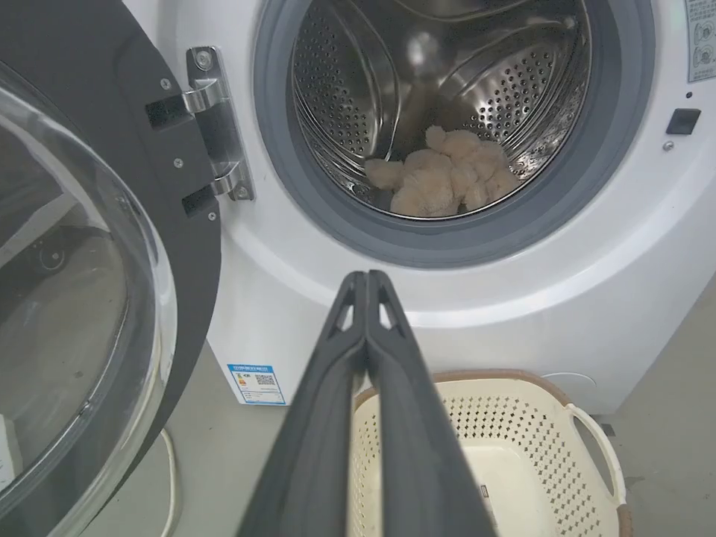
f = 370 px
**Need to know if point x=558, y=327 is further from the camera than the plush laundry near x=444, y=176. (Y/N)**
N

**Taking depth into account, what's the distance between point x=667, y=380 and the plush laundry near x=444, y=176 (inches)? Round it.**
21

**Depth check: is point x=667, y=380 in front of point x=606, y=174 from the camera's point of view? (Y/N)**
N

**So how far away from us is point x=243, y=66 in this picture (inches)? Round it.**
12

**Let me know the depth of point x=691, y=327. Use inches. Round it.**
27

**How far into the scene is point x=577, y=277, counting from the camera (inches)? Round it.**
16

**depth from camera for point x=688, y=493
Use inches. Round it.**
19

